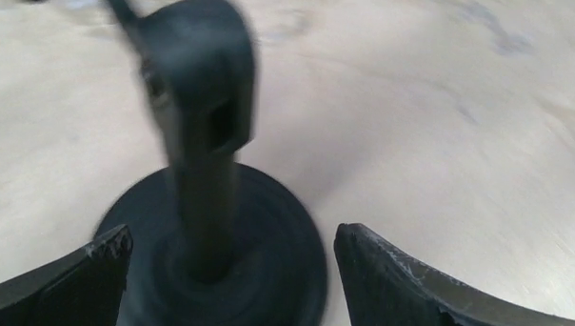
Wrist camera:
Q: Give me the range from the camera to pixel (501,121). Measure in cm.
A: 27cm
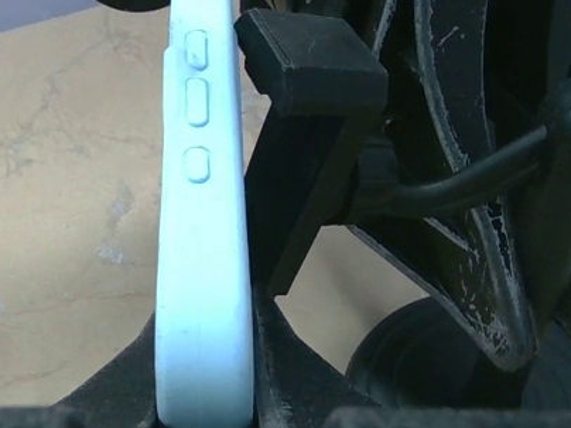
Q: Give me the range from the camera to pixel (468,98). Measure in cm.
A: 17cm
